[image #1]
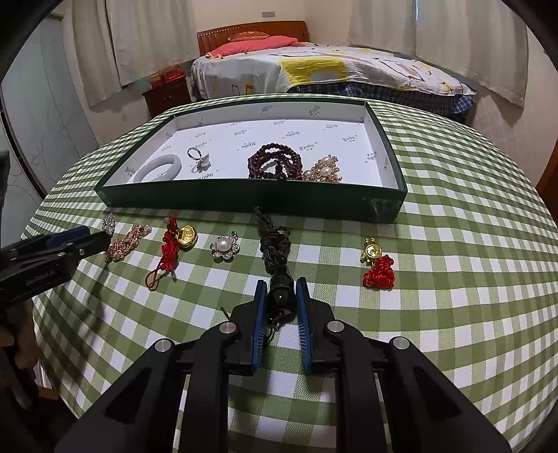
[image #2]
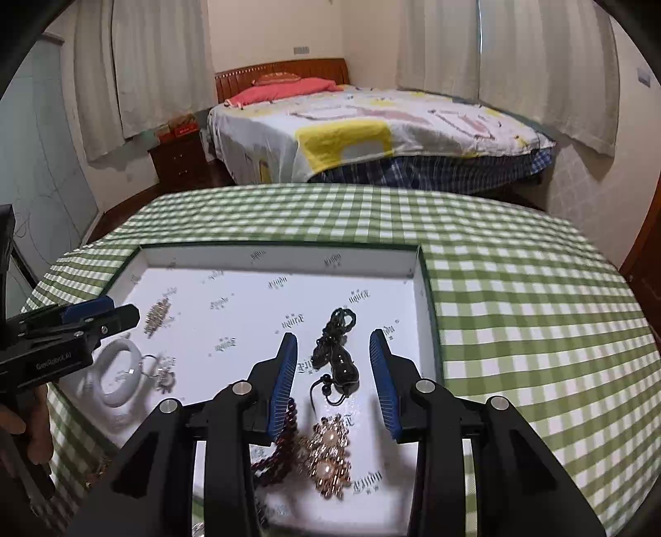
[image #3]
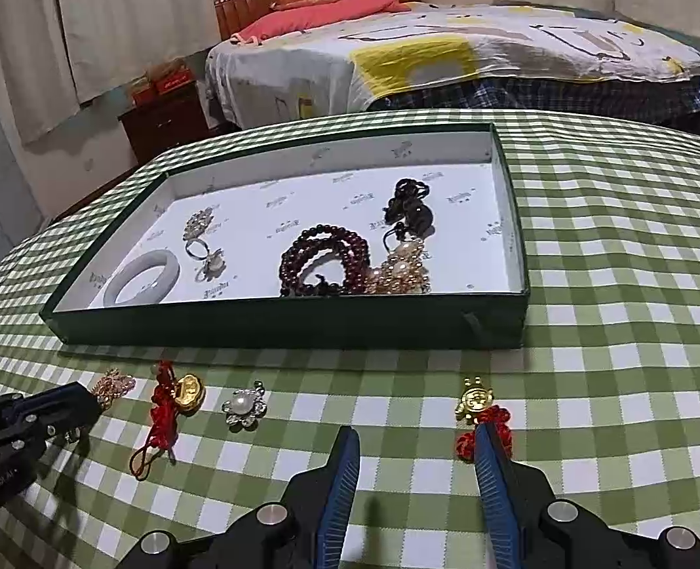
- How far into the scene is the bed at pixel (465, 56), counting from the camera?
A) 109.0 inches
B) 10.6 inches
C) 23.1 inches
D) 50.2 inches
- C) 23.1 inches
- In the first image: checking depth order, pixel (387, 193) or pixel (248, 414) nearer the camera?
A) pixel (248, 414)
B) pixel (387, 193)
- A) pixel (248, 414)
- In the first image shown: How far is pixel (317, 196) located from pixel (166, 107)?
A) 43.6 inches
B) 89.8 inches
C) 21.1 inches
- B) 89.8 inches
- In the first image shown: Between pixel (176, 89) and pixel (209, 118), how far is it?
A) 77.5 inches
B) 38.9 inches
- A) 77.5 inches
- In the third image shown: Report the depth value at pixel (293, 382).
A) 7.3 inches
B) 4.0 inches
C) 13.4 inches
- A) 7.3 inches
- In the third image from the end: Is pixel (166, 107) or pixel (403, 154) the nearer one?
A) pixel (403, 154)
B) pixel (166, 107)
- A) pixel (403, 154)
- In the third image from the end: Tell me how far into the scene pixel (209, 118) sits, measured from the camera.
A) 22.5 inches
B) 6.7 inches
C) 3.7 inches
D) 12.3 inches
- D) 12.3 inches
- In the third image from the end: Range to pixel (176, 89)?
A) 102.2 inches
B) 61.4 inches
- B) 61.4 inches
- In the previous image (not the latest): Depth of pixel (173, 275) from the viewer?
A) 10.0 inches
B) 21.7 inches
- A) 10.0 inches
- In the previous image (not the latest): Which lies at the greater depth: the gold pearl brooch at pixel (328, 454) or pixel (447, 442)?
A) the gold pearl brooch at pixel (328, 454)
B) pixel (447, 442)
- A) the gold pearl brooch at pixel (328, 454)
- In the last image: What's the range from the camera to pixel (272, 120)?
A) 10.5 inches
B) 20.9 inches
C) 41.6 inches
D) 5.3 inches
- C) 41.6 inches
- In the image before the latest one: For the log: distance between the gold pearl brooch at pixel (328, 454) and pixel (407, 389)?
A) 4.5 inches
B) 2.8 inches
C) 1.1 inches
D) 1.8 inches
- B) 2.8 inches
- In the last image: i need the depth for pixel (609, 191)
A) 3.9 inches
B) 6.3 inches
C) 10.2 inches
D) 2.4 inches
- C) 10.2 inches
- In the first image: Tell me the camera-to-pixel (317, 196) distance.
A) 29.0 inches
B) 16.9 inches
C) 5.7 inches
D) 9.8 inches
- C) 5.7 inches
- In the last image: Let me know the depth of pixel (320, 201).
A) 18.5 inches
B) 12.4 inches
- B) 12.4 inches
